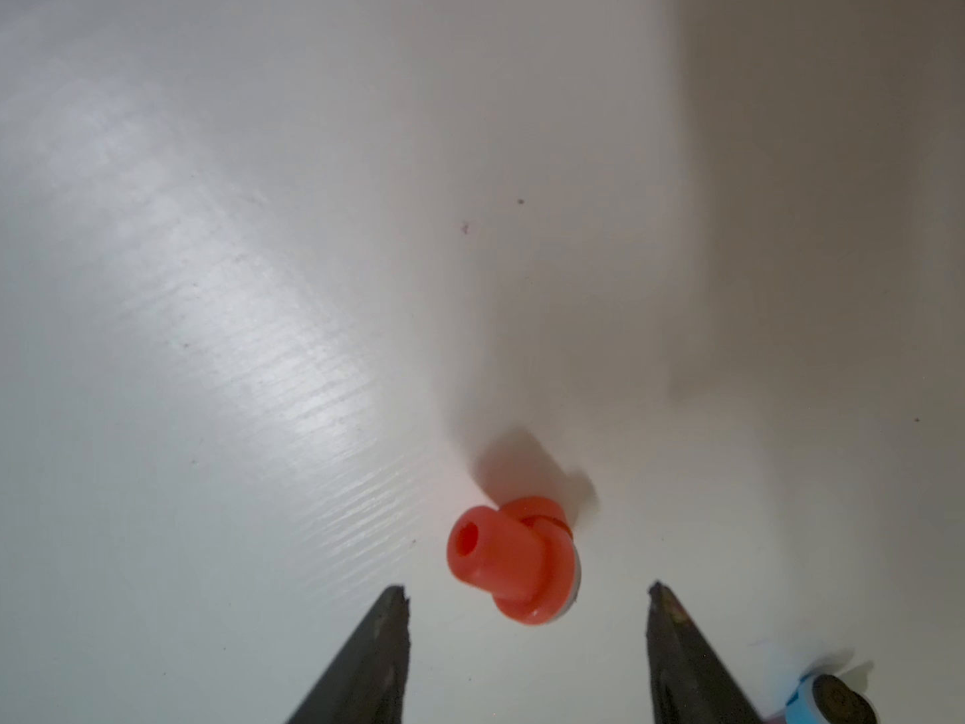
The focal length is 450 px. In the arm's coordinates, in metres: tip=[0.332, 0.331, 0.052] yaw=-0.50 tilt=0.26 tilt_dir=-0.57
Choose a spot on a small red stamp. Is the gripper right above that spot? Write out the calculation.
Small red stamp: pixel (511, 559)
Going straight down, the gripper lands at: (510, 539)
Error right in the image ≈ 0.000 m
Error up in the image ≈ -0.004 m
Image right, in the arm's axes = (cos(yaw), sin(yaw)) = (cos(-0.50), sin(-0.50)) = (0.878, -0.479)
Image up, in the arm's axes = (-sin(yaw), cos(yaw)) = (0.479, 0.878)
Move = error right × image right + error up × image up = 0.000 × (0.878, -0.479) + (-0.004) × (0.479, 0.878) = (-0.002, -0.004) m
Goal = tip + move = (0.332, 0.331) + (-0.002, -0.004) = (0.330, 0.327) m
Distance to move = √((-0.002)² + (-0.004)²) = 0.004 m
Lined up (within 0.02 m)? 0.004 < 0.02, so yes
